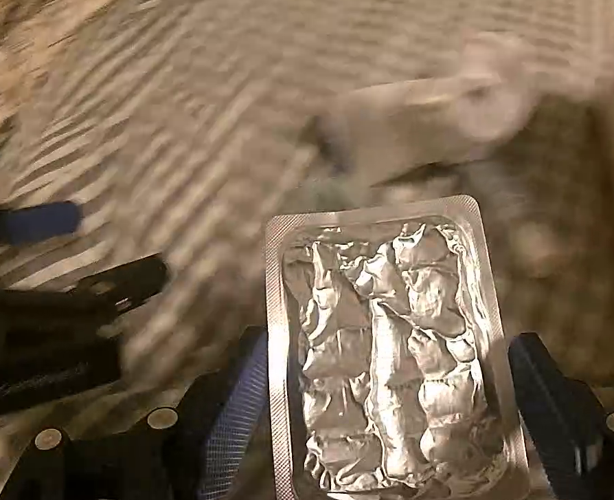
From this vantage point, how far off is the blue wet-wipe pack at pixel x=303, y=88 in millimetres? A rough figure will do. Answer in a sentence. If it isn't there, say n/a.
n/a
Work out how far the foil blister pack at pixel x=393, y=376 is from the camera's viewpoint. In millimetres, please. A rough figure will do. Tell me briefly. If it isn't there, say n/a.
115mm.
